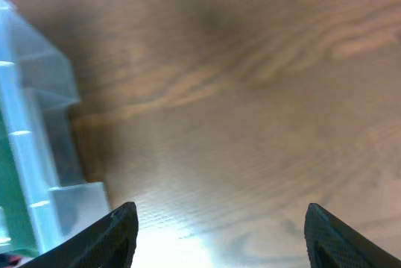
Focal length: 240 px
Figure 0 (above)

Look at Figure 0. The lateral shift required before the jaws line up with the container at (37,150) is 5.2 in left.
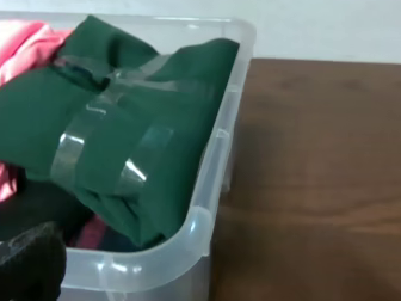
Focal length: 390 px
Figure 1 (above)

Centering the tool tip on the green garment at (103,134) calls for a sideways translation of 3.1 in left.
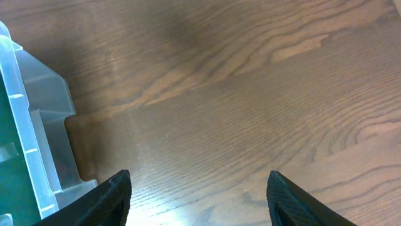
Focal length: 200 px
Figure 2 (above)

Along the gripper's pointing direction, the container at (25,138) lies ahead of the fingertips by 3.2 in.
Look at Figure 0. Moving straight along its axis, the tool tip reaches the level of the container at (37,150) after 3.1 in.
